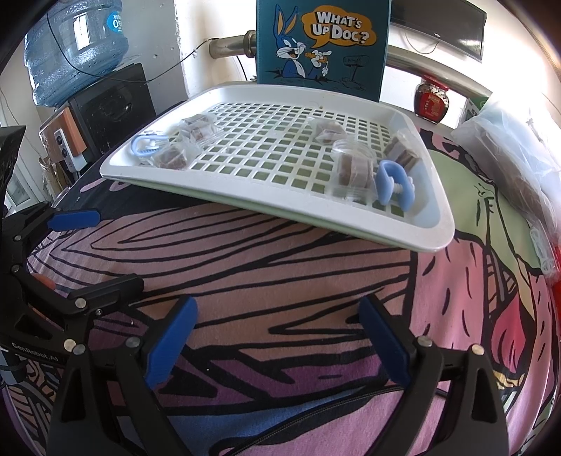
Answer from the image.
What's the depth of the spot at pixel (200,214) in this frame?
A. 0.095 m B. 0.161 m C. 0.033 m D. 0.056 m
Answer: B. 0.161 m
What's the depth of the spot at pixel (234,87) in this frame?
A. 0.288 m B. 1.298 m C. 0.612 m
Answer: A. 0.288 m
What's the depth of the spot at pixel (317,208) in this frame?
A. 0.167 m B. 0.111 m
Answer: B. 0.111 m
What's the depth of the spot at pixel (258,99) in this frame?
A. 0.039 m B. 0.287 m C. 0.076 m D. 0.148 m
Answer: B. 0.287 m
What's the depth of the spot at pixel (416,148) in this frame?
A. 0.315 m B. 0.156 m
Answer: B. 0.156 m
